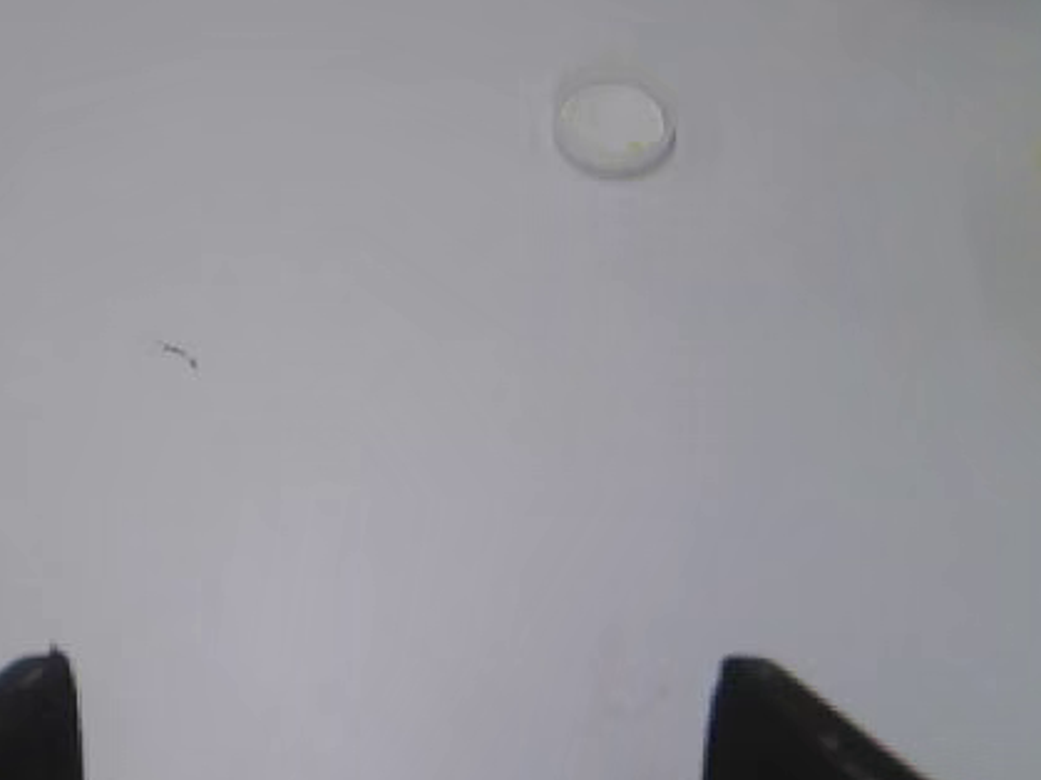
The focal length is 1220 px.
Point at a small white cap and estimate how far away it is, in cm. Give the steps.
Position in the image: (612, 117)
Opposite edges: (555, 124), (674, 124)
Apparent span = 674 − 555 = 119 px
Actual span ≈ 3.9 cm
Distance = focal length × actual span ÷ apparent span = 1220 × 3.9 ÷ 119 = 40.0 cm
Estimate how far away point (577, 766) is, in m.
0.308
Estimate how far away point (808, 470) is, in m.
0.345
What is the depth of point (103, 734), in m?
0.313
